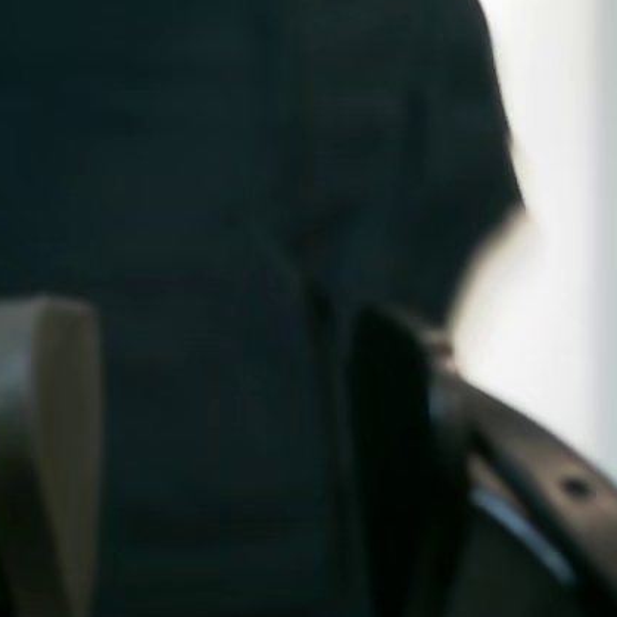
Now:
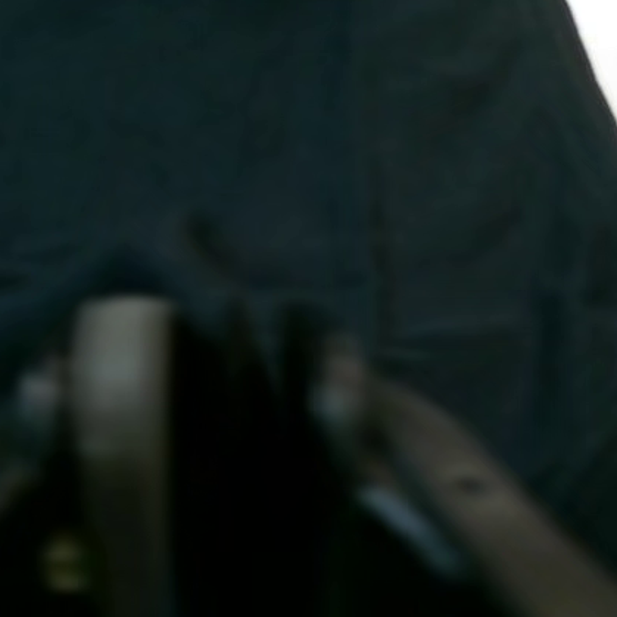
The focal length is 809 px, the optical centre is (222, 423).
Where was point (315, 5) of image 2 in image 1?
out of view
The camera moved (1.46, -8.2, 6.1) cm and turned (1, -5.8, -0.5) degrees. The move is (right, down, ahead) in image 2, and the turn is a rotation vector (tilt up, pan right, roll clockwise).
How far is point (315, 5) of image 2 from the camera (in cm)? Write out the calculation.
In image 1: out of view, so can't triangulate
Depth ~ 21.5 cm
